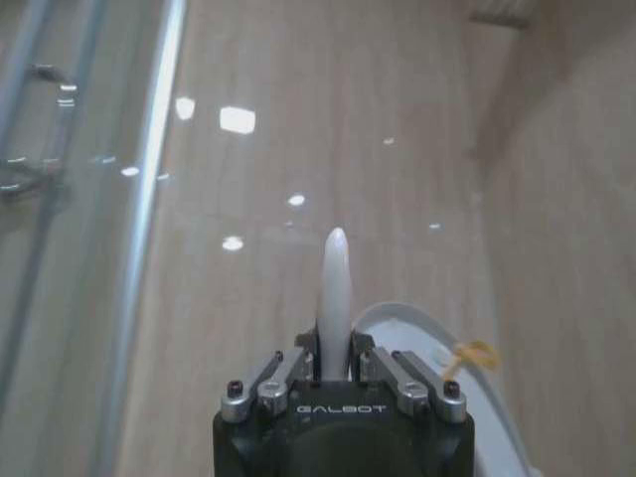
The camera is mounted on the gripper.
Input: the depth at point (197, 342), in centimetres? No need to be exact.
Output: 82 centimetres
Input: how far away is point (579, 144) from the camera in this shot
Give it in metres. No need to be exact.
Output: 0.82 metres
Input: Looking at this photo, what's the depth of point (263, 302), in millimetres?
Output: 882 millimetres
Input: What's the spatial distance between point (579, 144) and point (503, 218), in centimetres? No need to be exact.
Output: 27 centimetres
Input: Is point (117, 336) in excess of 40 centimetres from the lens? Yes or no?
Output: yes
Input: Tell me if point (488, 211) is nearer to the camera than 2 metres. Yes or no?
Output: yes
